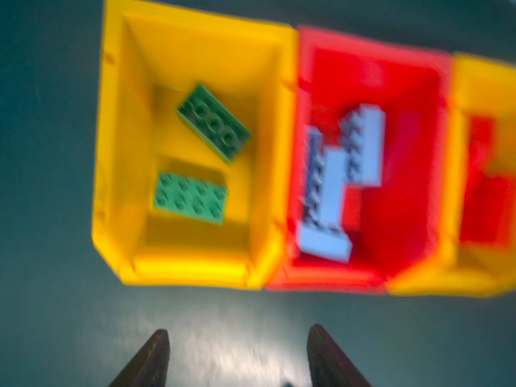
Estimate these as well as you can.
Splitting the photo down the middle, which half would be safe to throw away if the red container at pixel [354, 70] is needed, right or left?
Left

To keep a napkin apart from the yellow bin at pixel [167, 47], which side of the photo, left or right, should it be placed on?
Right

